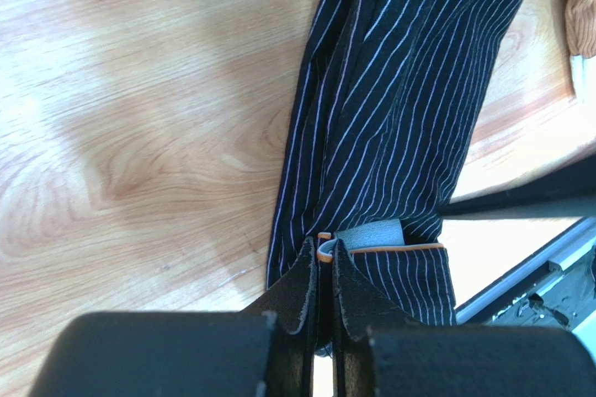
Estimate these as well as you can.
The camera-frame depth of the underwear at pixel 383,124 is 5.6 in.
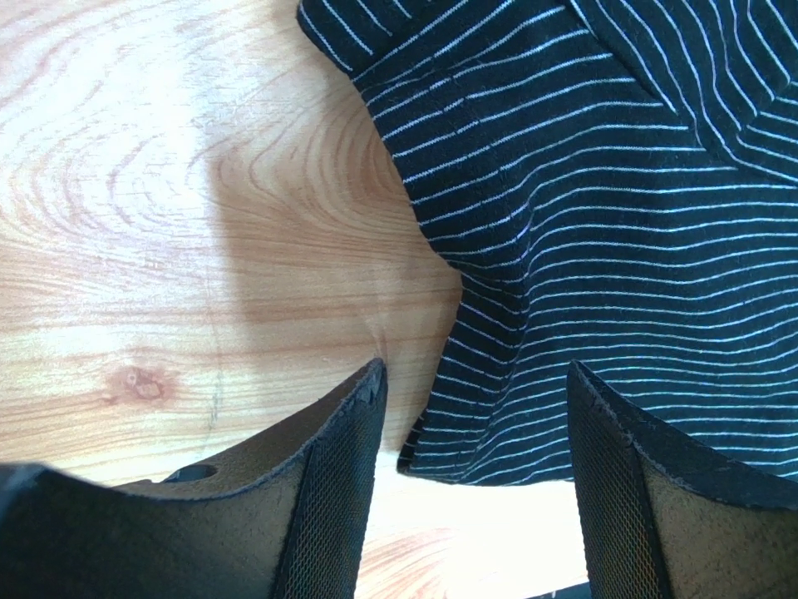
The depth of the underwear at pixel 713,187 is 6.2 in.
